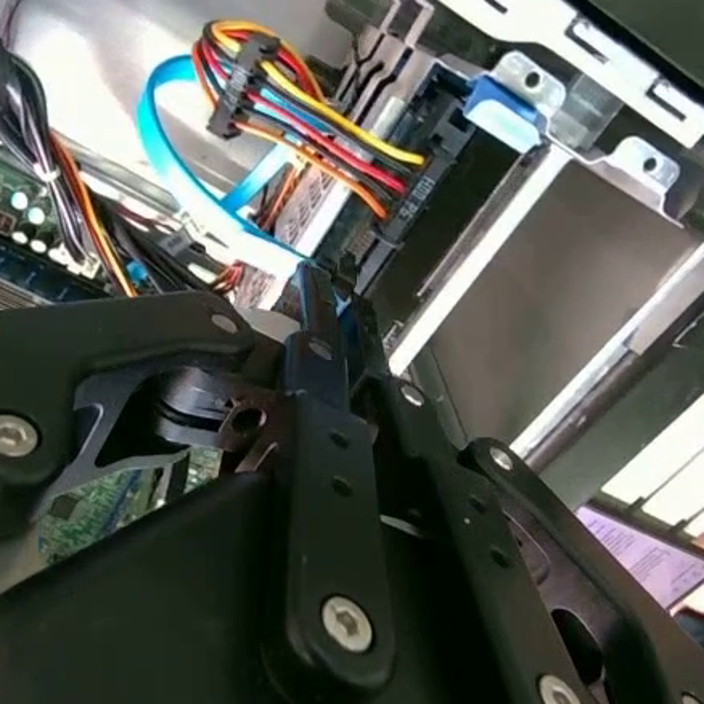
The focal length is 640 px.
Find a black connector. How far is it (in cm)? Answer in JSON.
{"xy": [259, 50], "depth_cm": 14.5}
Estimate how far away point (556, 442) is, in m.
0.174
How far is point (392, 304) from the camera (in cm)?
17.5
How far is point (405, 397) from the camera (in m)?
0.123
